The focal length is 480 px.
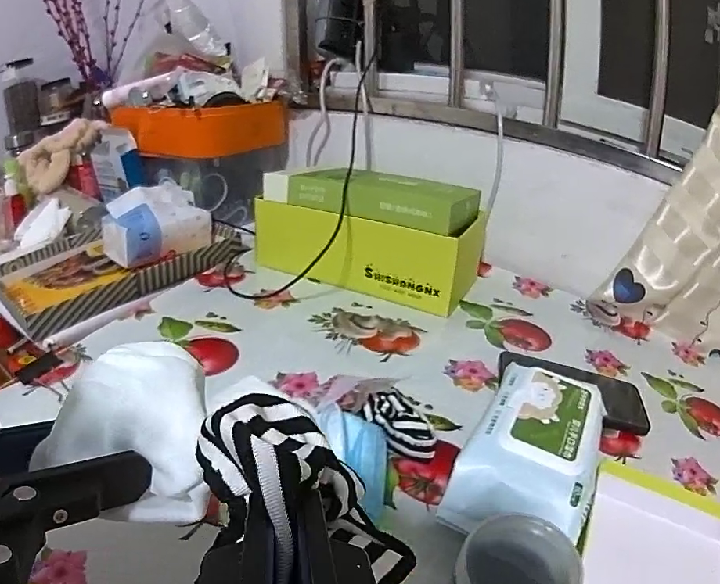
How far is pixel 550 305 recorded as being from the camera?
610 millimetres

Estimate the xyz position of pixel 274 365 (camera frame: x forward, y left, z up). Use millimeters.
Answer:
(439, 79, -68)

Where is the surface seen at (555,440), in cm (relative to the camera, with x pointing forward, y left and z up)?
(28.3, -12.9, -8.9)

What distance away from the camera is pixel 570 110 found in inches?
24.21

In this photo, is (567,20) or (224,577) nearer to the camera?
(224,577)

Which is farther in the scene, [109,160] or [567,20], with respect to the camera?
[109,160]

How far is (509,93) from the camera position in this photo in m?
0.640

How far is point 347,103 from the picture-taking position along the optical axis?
28.82 inches

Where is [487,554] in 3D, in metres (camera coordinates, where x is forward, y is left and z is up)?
(0.216, -0.071, -0.131)

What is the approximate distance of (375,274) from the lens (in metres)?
0.569

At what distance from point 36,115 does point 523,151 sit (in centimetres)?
98.9

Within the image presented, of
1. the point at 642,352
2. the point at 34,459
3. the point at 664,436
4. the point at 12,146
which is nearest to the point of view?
the point at 34,459

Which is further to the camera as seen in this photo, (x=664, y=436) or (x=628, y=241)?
(x=628, y=241)

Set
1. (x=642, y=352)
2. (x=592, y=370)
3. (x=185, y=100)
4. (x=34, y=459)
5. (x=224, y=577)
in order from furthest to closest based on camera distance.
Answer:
1. (x=185, y=100)
2. (x=642, y=352)
3. (x=592, y=370)
4. (x=34, y=459)
5. (x=224, y=577)

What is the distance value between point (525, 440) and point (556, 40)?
0.517m

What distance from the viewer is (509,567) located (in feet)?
0.694

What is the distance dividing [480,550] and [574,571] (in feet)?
0.177

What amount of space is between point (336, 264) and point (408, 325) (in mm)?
123

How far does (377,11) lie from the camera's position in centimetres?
65.6

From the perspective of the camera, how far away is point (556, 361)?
490mm

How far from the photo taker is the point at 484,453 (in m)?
0.279

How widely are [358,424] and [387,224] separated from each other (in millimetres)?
274

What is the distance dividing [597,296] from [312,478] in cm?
59.8
